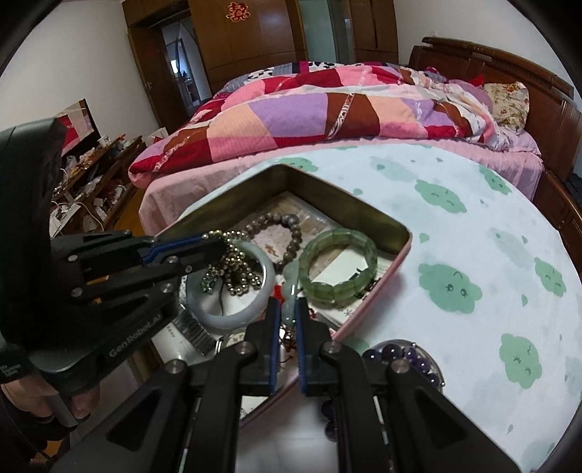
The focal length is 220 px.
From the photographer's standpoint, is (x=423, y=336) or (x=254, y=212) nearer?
(x=423, y=336)

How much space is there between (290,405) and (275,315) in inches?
2.86

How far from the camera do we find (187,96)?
3208 millimetres

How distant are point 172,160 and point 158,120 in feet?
9.264

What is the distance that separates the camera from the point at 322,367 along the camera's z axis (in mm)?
69

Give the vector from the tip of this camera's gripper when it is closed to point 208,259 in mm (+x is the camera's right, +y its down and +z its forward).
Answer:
(-54, -28, 20)

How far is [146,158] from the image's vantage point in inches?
26.34

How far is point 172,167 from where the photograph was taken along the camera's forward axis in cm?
66.4

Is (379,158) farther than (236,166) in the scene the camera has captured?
No

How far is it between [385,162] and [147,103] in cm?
343.0

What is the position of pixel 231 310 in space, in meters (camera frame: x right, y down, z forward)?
(-0.041, 0.048, 0.165)

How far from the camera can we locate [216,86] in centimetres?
234.1

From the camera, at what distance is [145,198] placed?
2.253 ft

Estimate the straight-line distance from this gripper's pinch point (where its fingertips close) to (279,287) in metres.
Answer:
0.036

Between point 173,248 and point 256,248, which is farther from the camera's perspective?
point 256,248

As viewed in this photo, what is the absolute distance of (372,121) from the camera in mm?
598

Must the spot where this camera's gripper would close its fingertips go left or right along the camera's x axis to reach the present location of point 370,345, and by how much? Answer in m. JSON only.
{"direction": "right", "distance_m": 0.059}

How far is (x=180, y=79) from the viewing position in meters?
2.879

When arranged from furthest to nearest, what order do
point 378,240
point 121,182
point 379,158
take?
point 121,182 > point 379,158 > point 378,240

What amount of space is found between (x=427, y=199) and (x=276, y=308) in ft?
0.696

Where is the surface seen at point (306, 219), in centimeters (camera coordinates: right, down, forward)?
(2.1, -2.8, 21.5)

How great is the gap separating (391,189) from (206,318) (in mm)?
231

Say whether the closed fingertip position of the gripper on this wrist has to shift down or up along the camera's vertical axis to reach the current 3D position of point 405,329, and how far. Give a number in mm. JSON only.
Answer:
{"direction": "down", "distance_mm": 23}

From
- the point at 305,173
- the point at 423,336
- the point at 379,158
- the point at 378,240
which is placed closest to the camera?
the point at 423,336

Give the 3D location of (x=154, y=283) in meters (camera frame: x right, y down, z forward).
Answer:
(-0.069, 0.019, 0.103)

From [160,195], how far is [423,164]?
0.760m

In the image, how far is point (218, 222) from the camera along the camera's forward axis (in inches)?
8.06
